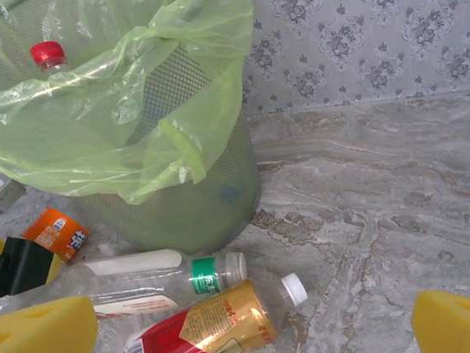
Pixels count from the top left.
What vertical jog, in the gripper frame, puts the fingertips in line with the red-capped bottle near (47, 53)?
Up: 5.2 centimeters
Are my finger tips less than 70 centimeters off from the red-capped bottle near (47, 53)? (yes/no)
Yes
